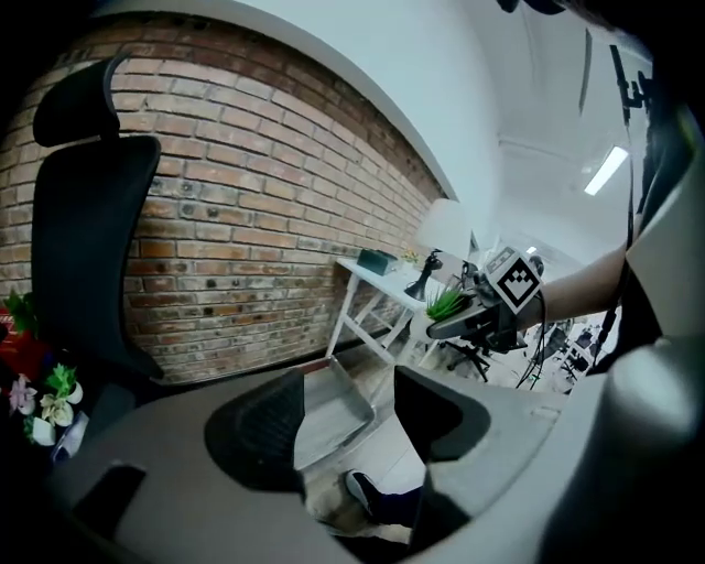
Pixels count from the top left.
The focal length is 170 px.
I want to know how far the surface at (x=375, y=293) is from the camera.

Its depth is about 121 centimeters.

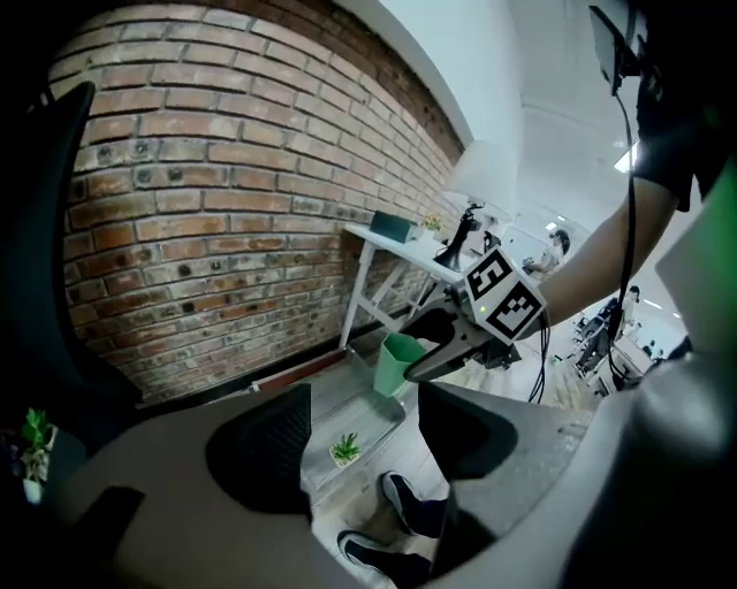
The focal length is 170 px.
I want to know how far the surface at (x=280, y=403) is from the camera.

Its depth is about 6 centimeters.

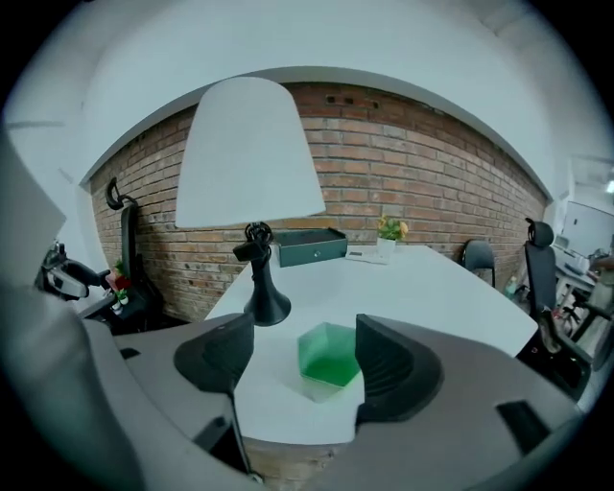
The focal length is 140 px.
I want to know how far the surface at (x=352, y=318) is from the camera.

Its depth is about 26 centimeters.

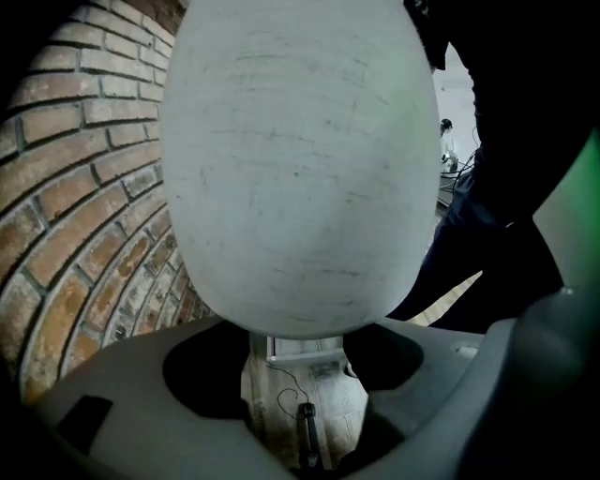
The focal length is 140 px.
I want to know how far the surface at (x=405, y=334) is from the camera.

Its depth is about 5 centimeters.

